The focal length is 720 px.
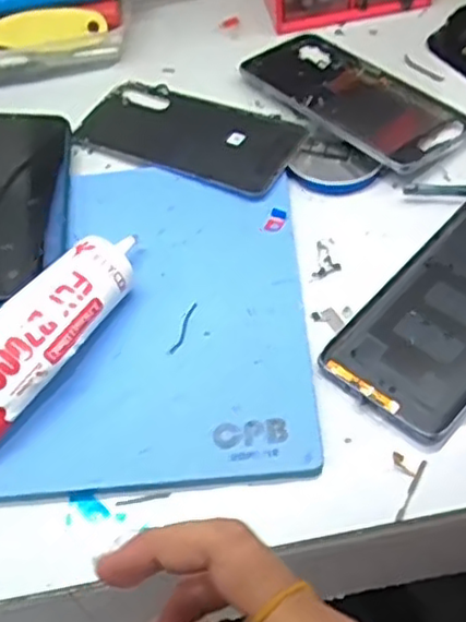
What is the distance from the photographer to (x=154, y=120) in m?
0.521

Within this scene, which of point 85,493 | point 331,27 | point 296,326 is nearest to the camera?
point 85,493

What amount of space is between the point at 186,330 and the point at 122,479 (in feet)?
0.299

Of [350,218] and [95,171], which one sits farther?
[95,171]

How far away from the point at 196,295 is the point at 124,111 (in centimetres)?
18.8

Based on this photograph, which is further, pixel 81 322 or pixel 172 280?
pixel 172 280

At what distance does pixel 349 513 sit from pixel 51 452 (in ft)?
0.508

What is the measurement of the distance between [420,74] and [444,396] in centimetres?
27.0

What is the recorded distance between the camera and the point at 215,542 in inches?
10.07

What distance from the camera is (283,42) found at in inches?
22.54

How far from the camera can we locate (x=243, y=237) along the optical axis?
442mm

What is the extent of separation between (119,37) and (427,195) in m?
0.275

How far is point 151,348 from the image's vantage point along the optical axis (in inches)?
15.69

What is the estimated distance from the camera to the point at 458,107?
19.66 inches

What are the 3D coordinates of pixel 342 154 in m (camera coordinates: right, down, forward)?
(0.073, -0.105, 0.486)

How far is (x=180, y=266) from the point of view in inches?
17.03

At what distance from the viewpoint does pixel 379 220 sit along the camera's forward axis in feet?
1.463

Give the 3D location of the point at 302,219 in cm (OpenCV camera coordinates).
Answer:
(4.3, -5.6, 44.8)

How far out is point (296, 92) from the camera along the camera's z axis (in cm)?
51.7

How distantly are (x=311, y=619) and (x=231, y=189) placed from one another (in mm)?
290

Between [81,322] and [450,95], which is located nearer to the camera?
[81,322]

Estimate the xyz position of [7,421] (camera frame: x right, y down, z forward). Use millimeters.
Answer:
(-113, 55, 359)

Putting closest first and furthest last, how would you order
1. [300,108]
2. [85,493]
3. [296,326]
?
[85,493], [296,326], [300,108]
